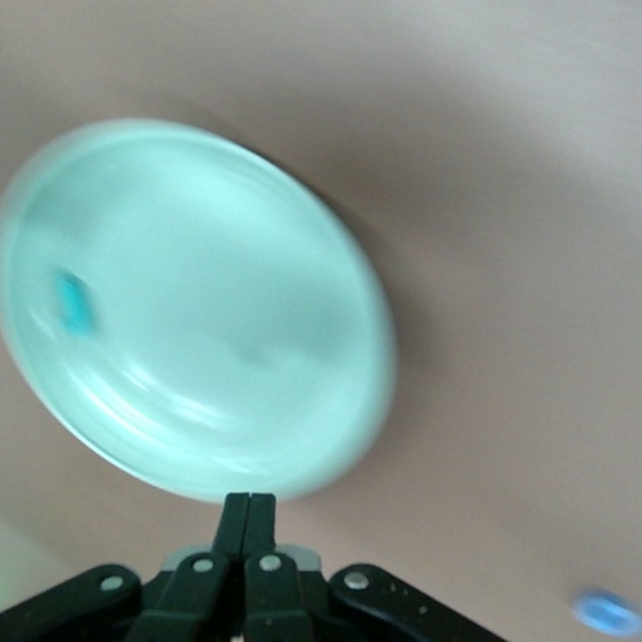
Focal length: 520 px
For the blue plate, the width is 23.3 cm.
